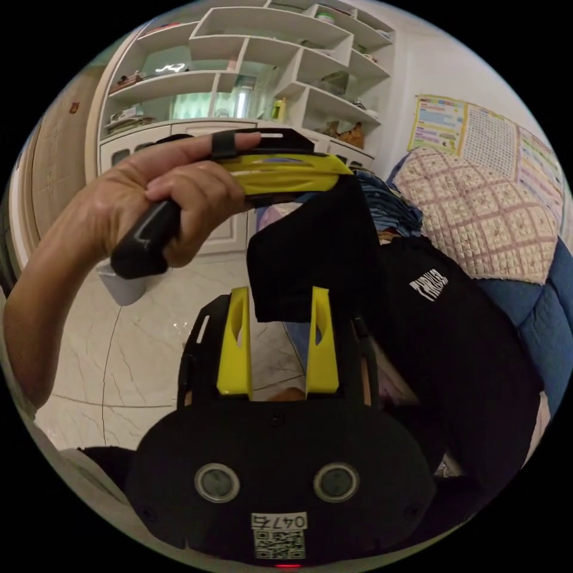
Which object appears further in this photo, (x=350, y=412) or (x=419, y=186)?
(x=419, y=186)

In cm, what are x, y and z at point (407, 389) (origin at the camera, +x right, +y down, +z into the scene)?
(27.5, 22.5, 29.4)

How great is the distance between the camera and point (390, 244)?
81.9cm

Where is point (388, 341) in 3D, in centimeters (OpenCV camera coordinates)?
(25.7, 12.5, 38.1)

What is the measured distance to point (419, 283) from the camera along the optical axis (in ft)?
1.883

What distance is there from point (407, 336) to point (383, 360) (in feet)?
0.375

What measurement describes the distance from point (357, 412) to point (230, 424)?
0.140 feet

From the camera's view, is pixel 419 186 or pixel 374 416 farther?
pixel 419 186

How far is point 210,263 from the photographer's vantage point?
5.120 ft

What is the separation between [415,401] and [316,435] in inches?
16.02

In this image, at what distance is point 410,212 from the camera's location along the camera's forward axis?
80.7 cm

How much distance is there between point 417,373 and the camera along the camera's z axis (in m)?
0.316

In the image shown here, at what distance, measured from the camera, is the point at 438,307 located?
0.487m

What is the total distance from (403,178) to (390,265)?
1.005m

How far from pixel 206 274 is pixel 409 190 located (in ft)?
6.343

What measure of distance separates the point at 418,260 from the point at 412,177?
82.0cm

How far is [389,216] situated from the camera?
2.723 ft

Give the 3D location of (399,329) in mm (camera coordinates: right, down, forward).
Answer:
(311, 104, 408)

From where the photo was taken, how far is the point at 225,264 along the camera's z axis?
5.319 feet

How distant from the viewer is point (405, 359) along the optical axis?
1.139ft

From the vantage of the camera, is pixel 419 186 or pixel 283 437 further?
pixel 419 186
